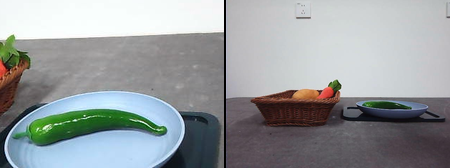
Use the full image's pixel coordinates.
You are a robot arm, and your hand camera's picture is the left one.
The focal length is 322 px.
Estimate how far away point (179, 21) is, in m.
0.686
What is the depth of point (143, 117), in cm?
37.9
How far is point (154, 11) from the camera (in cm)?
69.2
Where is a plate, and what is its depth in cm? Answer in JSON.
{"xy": [136, 154], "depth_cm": 34.6}
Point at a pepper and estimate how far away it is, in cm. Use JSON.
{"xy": [87, 123], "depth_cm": 38.1}
